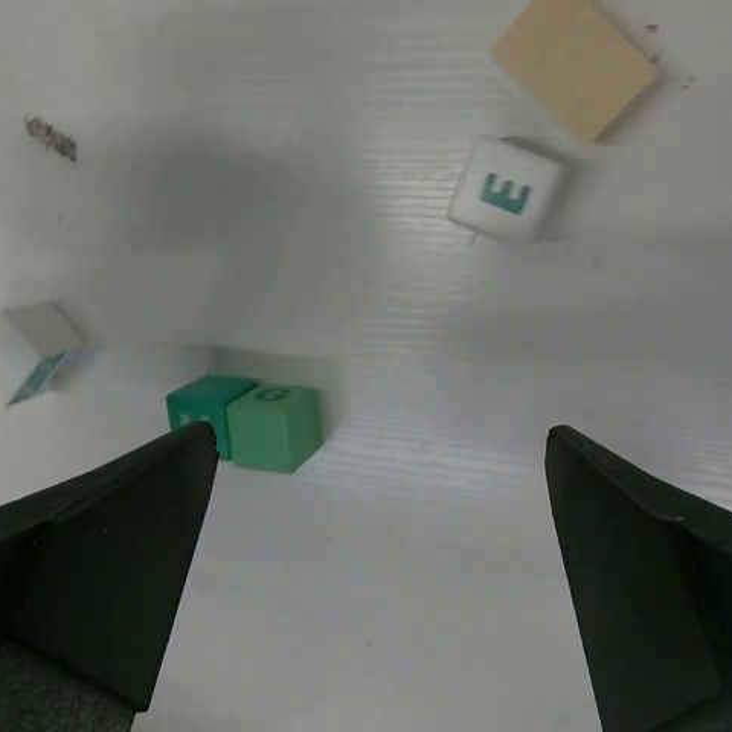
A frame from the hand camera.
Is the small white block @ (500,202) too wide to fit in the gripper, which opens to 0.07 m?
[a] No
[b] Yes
a
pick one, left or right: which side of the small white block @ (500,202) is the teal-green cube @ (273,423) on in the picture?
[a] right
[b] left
b
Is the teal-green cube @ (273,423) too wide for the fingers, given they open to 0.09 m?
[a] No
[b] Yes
a
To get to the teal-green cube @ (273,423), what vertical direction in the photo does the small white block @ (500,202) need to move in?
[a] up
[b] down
b
